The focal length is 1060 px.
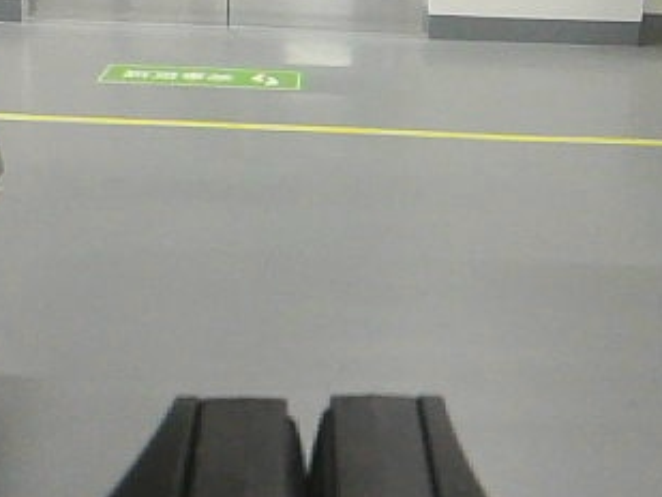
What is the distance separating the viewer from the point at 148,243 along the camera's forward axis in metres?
2.46

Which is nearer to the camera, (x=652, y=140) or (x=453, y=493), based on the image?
(x=453, y=493)

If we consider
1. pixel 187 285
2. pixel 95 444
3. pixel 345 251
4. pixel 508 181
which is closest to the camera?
pixel 95 444

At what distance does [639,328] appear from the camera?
2.21 m

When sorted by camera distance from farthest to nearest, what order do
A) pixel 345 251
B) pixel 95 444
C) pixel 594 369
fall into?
pixel 345 251
pixel 594 369
pixel 95 444

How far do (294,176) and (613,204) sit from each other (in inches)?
34.15

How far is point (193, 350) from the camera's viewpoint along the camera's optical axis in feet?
6.65

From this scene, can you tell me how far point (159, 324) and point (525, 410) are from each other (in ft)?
2.39

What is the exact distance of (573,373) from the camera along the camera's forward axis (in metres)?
2.02

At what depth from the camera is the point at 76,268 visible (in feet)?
7.61

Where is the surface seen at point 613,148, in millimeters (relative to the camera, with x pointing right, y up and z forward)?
(881, 312, 3305)

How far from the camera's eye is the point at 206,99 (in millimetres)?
3607

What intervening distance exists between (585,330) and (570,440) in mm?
416

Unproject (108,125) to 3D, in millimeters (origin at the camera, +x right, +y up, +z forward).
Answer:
(-707, 390, 3295)

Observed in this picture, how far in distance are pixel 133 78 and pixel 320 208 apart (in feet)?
4.66

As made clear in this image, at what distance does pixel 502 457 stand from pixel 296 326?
53.7 centimetres

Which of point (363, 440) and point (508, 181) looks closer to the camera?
point (363, 440)

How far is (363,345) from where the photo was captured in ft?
6.80

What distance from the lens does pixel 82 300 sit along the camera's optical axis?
218.0 centimetres

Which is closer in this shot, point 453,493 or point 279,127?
point 453,493

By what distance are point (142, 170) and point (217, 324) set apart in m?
0.94

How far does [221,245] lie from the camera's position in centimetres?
248.6

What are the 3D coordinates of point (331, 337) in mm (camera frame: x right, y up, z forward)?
(0, -176, 2103)
